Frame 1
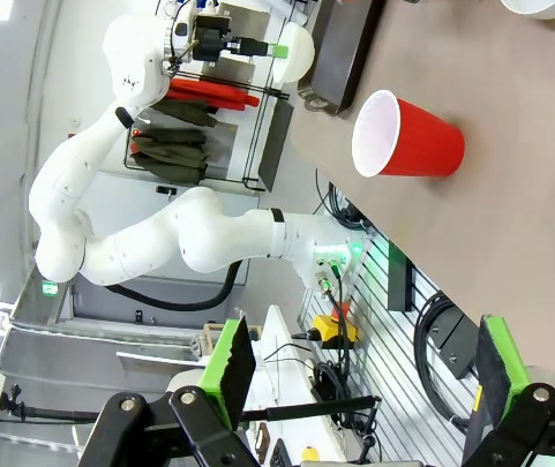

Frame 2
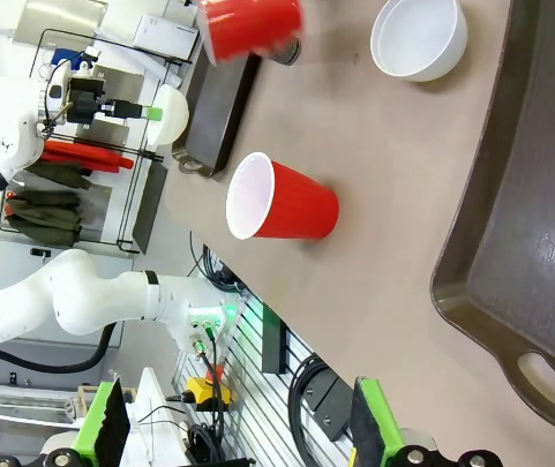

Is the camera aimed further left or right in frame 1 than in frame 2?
left
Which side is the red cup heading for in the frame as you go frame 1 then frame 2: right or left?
left
